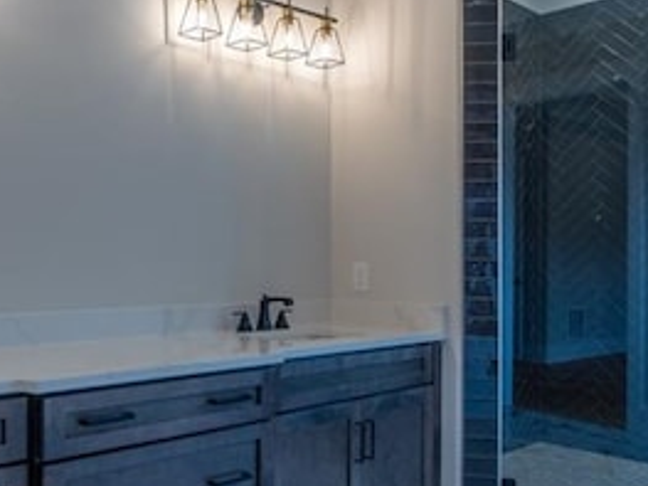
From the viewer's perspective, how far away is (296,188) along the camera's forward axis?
311 cm

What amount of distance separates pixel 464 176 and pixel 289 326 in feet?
2.92

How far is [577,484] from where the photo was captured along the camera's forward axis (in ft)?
9.84

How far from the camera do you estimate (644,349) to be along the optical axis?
9.87ft

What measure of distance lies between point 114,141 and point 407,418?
4.74 ft

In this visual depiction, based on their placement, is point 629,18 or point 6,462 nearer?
point 6,462

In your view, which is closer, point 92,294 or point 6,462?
point 6,462

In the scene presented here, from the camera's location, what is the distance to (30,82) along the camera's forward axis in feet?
7.10

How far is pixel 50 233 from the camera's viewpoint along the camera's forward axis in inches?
86.8

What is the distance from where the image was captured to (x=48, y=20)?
2219mm

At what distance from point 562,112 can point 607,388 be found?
3.60 feet

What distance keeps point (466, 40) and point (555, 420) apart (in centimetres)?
151

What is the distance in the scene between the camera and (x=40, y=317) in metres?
2.15

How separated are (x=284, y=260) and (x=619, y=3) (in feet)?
5.35

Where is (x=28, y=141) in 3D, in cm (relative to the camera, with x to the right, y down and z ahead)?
(-95, -32, 216)

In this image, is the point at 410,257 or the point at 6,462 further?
the point at 410,257

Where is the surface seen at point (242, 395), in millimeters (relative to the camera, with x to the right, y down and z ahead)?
(-238, 432, 1979)

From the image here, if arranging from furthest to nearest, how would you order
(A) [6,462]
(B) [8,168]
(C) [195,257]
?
(C) [195,257] → (B) [8,168] → (A) [6,462]

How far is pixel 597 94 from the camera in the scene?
3.04 meters

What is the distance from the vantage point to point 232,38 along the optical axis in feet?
9.21

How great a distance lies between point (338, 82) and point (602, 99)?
3.41 ft

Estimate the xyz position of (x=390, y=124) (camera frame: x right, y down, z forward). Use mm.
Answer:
(247, -482, 3058)

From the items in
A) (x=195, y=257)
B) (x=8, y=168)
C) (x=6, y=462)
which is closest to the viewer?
(x=6, y=462)
